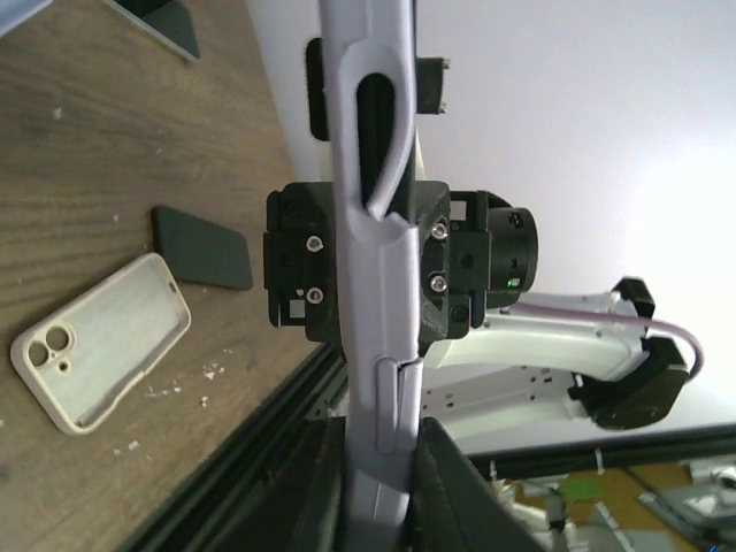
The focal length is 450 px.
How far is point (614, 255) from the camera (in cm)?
75.0
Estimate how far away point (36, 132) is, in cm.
31.5
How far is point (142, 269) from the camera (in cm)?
37.5
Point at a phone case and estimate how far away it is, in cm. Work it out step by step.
Position in the image: (85, 355)
Endpoints: (78, 297), (135, 384)
Span in pixels = sqrt((135 - 78)^2 + (384 - 297)^2) = 104 px
Real span ≈ 7.6 cm
Depth = focal length * real span / span in pixels = 450 * 7.6 / 104 = 32.9 cm
